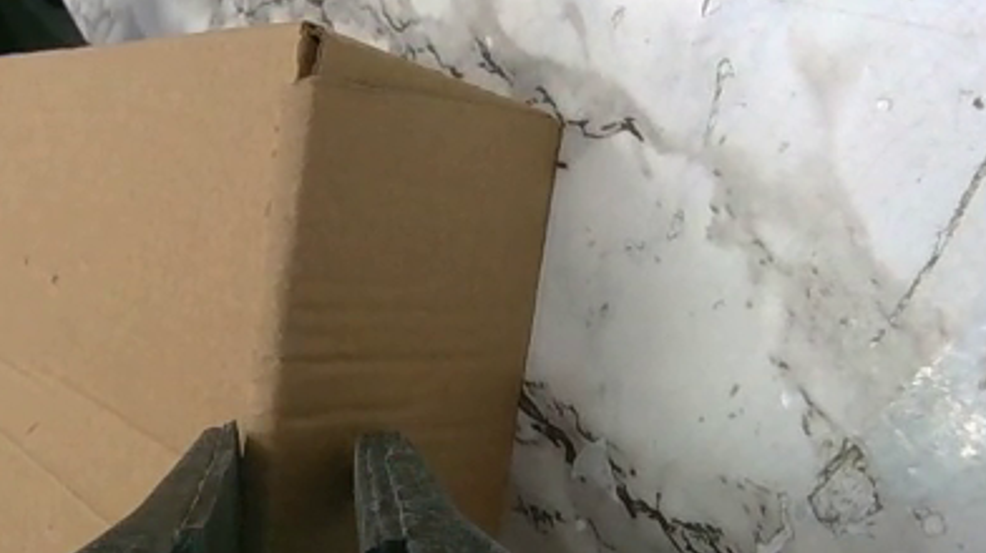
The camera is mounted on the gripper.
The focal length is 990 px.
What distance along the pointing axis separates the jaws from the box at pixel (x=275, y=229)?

around 2 cm

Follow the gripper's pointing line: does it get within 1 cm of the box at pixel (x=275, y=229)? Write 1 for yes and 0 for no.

0

